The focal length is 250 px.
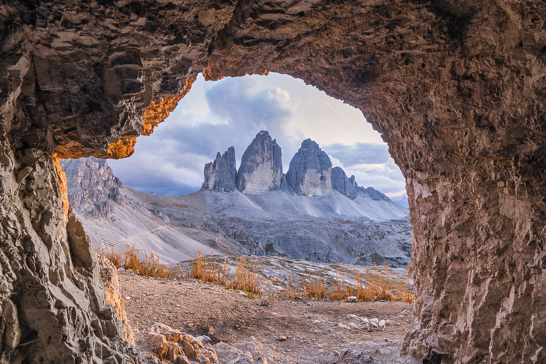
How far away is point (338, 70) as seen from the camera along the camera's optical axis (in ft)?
8.37

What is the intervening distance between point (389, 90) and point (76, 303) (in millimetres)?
3135

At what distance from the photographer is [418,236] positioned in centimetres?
282

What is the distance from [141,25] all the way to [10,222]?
1.35m

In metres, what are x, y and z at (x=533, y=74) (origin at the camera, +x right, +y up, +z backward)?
(1.61, 0.66, -1.52)

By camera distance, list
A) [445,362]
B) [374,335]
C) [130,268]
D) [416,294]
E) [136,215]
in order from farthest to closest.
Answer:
[136,215] > [130,268] > [374,335] > [416,294] > [445,362]

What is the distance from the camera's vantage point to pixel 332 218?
45469 mm

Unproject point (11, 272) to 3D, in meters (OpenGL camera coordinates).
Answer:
(-1.40, -0.49, -1.31)

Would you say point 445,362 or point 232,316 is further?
point 232,316

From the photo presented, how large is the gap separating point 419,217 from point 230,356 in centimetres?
258

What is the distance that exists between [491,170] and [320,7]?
1.79 meters

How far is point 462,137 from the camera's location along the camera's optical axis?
2.02 metres

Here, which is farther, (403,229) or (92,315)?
(403,229)

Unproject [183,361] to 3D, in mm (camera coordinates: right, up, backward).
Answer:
(-838, -1672, -2289)

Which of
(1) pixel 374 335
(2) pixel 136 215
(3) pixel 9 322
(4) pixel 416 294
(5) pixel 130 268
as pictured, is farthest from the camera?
(2) pixel 136 215

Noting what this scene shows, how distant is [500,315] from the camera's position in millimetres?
1804

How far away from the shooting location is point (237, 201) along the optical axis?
5250 cm

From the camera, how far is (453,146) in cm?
213

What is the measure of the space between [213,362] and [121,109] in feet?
8.00

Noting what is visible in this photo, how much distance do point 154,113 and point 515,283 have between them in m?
3.43

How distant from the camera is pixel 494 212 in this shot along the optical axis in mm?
1892

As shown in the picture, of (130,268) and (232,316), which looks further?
(130,268)

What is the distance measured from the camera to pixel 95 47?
1.52 metres
